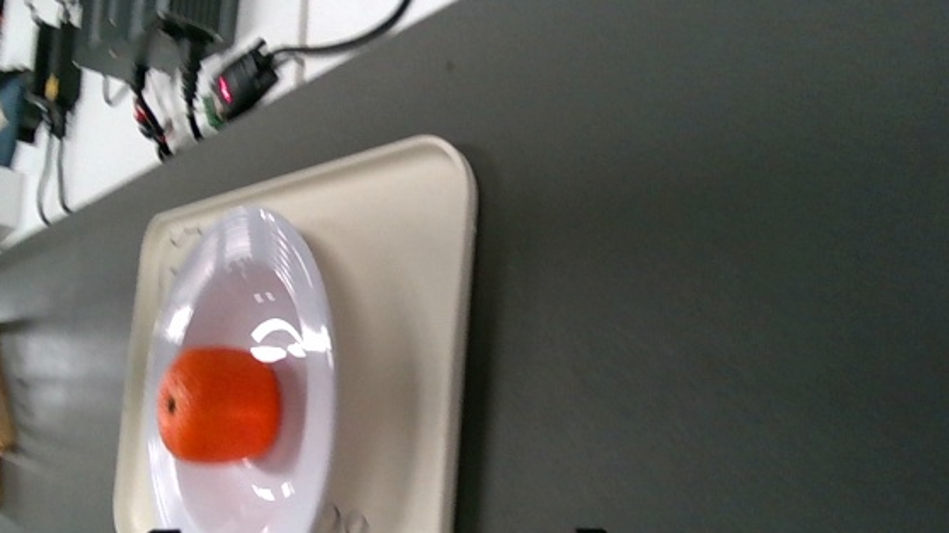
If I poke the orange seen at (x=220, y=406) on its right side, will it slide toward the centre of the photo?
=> no
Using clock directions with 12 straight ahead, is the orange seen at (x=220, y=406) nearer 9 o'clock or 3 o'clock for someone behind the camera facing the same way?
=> 9 o'clock
